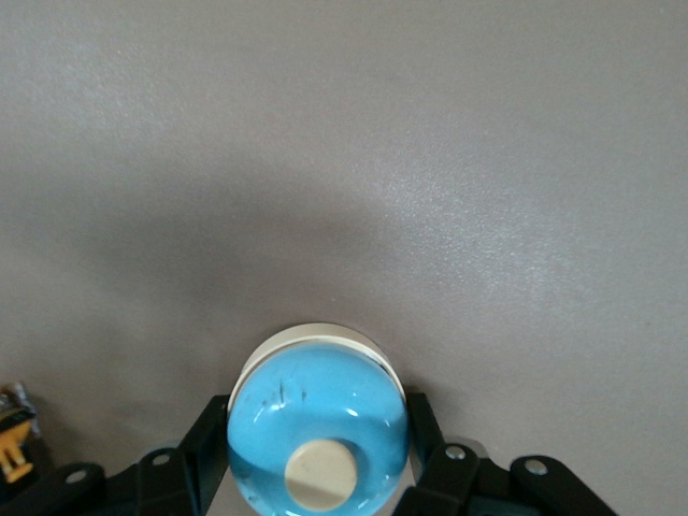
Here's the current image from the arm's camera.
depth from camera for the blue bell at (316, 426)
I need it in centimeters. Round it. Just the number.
12

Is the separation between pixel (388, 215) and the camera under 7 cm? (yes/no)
No

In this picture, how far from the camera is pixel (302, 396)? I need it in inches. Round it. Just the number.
5

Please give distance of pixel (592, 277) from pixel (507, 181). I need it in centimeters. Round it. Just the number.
5

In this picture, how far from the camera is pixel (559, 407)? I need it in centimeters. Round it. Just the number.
15

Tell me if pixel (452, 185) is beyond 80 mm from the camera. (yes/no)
Yes

